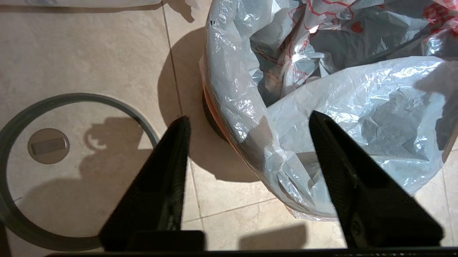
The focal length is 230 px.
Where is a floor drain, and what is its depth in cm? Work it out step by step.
Pixel: (48, 146)
Edges: (48, 128), (48, 164)
Size in pixels = 164 - 128 = 36 px
Real size: about 5.9 cm
Depth = focal length * real size / size in pixels = 230 * 5.9 / 36 = 37.7 cm
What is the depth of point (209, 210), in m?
0.44
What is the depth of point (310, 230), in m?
0.49
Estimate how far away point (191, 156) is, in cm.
43.5
